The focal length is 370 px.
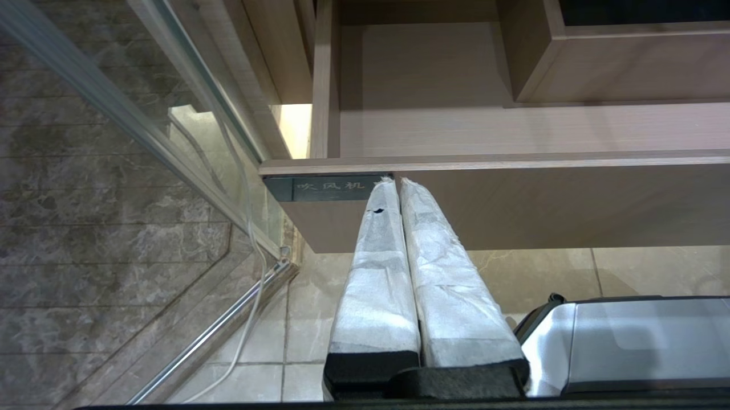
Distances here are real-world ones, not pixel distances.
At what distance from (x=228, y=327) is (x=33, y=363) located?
1.004ft

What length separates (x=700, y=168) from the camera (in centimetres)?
27.3

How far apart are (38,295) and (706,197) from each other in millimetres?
917

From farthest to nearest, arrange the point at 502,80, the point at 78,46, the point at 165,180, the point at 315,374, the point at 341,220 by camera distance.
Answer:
the point at 165,180 → the point at 315,374 → the point at 502,80 → the point at 341,220 → the point at 78,46

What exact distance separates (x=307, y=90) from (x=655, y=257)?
0.707 metres

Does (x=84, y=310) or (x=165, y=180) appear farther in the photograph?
(x=165, y=180)

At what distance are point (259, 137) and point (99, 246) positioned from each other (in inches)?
14.64

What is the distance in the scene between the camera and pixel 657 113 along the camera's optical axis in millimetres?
500

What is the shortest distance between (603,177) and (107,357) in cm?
71.3

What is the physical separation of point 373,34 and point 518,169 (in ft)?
1.233

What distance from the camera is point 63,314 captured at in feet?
2.014

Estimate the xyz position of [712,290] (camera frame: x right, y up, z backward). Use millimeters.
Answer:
(639, -145, -676)

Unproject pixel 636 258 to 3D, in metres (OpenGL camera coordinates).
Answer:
(0.519, -0.089, -0.699)

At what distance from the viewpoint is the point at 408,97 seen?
512mm

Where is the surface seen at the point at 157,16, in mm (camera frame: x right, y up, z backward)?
(-167, 158, -299)

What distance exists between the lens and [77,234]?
666 mm

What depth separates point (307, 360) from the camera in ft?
2.002

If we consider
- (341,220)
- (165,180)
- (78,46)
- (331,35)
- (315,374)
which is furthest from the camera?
(165,180)

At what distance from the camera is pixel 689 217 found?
37.2 cm

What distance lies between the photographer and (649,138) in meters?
0.487

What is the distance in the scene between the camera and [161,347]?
592mm

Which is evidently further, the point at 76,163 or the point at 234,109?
the point at 76,163

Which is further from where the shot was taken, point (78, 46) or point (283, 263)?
point (283, 263)
